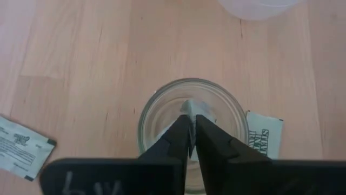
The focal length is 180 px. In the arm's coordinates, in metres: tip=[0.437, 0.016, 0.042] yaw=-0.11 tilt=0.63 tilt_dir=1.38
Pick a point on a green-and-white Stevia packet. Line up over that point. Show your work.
Green-and-white Stevia packet: at (190, 110)
Going straight down, the gripper lands at: (181, 131)
Offset right in the picture ≈ 0.001 m
Offset up in the picture ≈ 0.010 m
Picture right, in the arm's axes = (cos(yaw), sin(yaw)) = (cos(-0.11), sin(-0.11)) = (0.994, -0.110)
Picture up, in the arm's axes = (-sin(yaw), cos(yaw)) = (0.110, 0.994)
Move = offset right × picture right + offset up × picture up = 0.001 × (0.994, -0.110) + 0.010 × (0.110, 0.994) = (0.002, 0.010) m
Goal = tip + move = (0.437, 0.016) + (0.002, 0.010) = (0.439, 0.026) m
Distance to move = √(0.002² + 0.010²) = 0.010 m
Lined up before moving (within 0.02 m)? 0.010 < 0.02, so yes
